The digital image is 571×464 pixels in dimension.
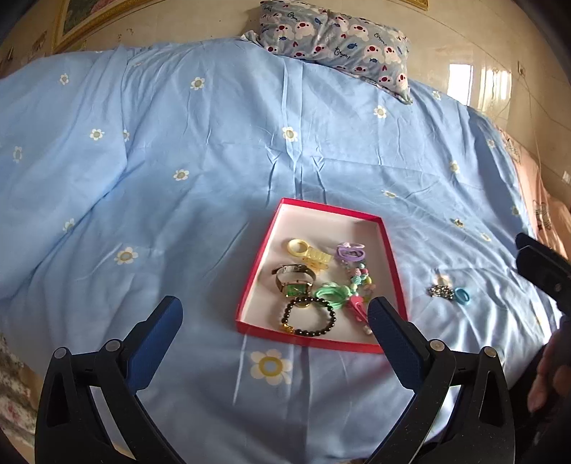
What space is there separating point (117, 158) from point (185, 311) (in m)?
0.598

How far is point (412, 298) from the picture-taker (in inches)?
11.46

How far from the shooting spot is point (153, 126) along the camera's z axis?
1.846 feet

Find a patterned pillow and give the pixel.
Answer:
(336,41)

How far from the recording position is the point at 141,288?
0.289 metres

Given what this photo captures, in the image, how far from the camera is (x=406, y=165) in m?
0.611

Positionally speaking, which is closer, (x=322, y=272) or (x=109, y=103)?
(x=322, y=272)

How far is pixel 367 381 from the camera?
19.1 centimetres

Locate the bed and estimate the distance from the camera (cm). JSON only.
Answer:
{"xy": [177, 214], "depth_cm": 43.8}

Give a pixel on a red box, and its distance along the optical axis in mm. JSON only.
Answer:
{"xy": [392, 264], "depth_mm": 330}

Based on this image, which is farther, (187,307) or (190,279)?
(190,279)

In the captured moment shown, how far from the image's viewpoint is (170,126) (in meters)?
0.567

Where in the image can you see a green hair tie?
(330,293)

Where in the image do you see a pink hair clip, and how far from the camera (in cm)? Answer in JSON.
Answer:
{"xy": [357, 308], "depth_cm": 27.1}

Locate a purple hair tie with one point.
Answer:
[350, 252]

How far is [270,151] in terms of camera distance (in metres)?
0.592

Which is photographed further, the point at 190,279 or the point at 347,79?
the point at 347,79

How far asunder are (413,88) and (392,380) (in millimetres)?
881

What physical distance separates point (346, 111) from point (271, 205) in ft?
1.306

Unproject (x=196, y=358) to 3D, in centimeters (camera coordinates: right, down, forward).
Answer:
(-9.8, 14.3, 20.7)

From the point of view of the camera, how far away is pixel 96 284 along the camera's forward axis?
10.68 inches

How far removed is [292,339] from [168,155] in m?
0.621

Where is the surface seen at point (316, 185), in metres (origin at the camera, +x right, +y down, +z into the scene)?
(0.081, -0.121, 0.564)
